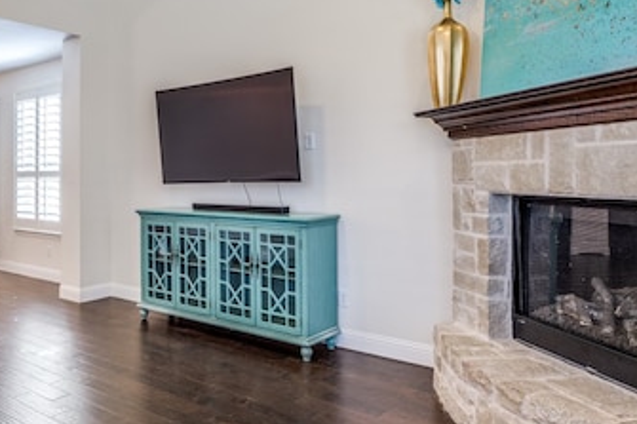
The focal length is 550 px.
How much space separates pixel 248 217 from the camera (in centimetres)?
379

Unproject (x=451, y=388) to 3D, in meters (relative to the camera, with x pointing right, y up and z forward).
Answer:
(0.61, -0.85, 2.98)

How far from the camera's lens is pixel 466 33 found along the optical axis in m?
3.20

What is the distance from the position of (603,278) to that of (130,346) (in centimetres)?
283

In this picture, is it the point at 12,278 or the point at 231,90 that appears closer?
the point at 231,90

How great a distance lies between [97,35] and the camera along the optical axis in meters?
4.90

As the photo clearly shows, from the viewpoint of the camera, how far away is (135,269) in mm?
5124

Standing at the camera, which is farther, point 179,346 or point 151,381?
point 179,346

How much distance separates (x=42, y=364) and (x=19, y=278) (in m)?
3.14

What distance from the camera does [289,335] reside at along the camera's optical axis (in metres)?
3.70

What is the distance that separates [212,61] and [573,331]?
319cm

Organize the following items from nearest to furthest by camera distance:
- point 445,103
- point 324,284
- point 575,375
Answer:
point 575,375 → point 445,103 → point 324,284

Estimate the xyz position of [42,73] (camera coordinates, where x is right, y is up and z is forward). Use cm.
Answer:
(-320, 160, 578)

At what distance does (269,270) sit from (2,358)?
6.10ft

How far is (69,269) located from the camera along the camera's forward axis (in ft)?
16.6

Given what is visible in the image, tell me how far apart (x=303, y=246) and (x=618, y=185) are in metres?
1.78

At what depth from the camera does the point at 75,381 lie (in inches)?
123

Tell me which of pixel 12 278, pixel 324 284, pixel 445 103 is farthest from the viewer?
pixel 12 278

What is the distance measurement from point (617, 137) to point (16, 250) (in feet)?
20.6

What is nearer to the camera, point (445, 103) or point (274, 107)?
point (445, 103)

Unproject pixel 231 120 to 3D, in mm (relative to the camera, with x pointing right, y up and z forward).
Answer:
(-674, 696, 4061)

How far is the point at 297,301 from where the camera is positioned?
365cm

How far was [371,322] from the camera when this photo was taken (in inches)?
152
